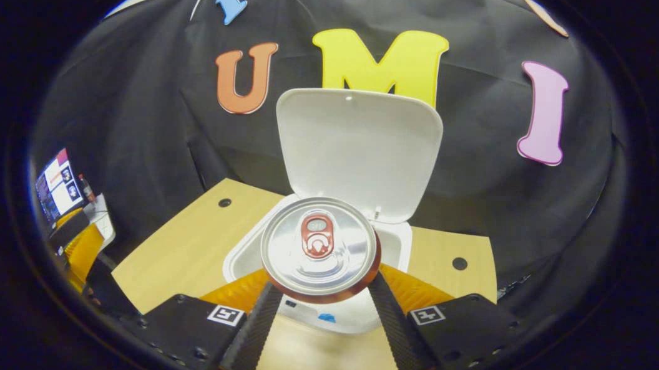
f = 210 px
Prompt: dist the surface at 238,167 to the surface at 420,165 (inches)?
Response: 29.6 in.

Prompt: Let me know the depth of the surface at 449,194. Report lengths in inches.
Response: 18.8 in.

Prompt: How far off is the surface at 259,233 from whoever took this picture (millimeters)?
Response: 246 mm.

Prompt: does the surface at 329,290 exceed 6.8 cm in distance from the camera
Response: Yes.

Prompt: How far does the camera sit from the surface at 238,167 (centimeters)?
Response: 77.3 cm.

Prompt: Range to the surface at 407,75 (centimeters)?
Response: 37.4 cm.

